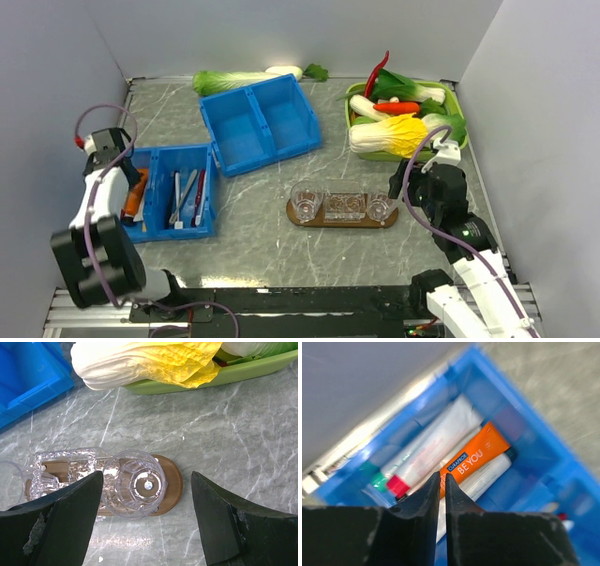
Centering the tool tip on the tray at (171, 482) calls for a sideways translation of 3.6 cm to the right.
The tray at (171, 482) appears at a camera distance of 29.9 cm.
